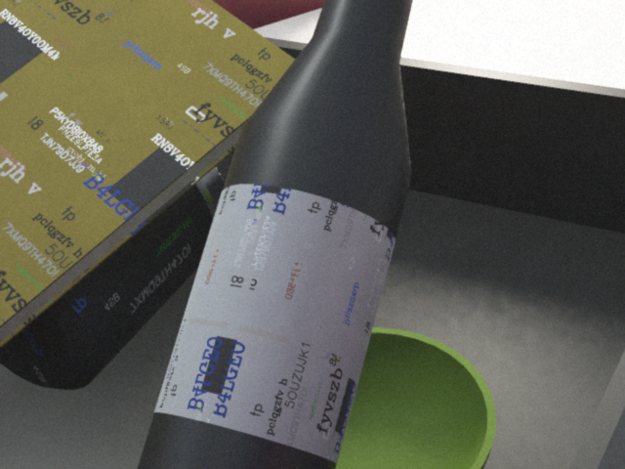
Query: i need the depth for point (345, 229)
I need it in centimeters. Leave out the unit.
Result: 33.7
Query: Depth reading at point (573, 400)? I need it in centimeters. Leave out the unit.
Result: 42.8
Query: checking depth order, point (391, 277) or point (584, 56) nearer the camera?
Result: point (391, 277)
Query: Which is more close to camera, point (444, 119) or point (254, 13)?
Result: point (444, 119)
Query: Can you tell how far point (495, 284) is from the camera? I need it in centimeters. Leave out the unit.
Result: 48.9
